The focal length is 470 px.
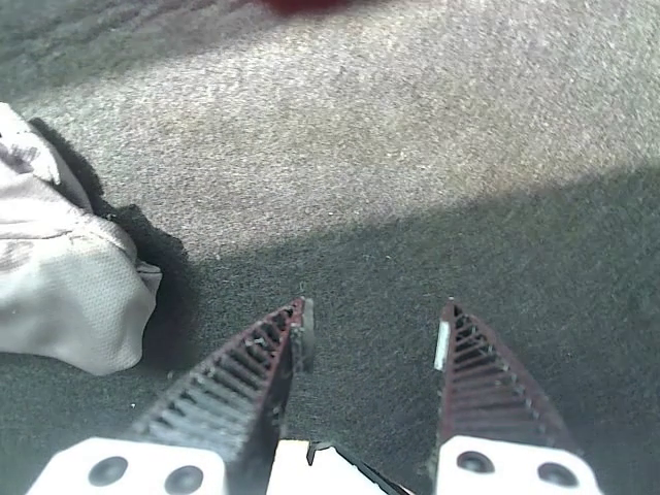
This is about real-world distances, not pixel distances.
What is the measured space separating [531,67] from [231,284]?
0.533ft

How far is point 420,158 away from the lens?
0.207m

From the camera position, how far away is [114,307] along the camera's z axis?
20.3cm

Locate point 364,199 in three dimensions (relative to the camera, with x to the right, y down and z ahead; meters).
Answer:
(0.018, -0.019, 0.211)

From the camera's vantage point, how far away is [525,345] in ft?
0.735

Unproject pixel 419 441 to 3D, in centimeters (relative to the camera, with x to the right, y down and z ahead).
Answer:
(4.7, 10.0, 23.6)

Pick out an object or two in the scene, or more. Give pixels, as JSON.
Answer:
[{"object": "grey shirt", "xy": [63, 288]}]

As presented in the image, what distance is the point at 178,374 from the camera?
0.231 metres

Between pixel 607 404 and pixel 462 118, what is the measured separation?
157mm

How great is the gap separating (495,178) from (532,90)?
4.0 centimetres

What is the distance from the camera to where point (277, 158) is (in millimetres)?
207

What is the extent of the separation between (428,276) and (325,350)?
61 mm

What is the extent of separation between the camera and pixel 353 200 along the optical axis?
0.692 ft

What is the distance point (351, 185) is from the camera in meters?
0.209

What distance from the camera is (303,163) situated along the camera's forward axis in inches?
8.15
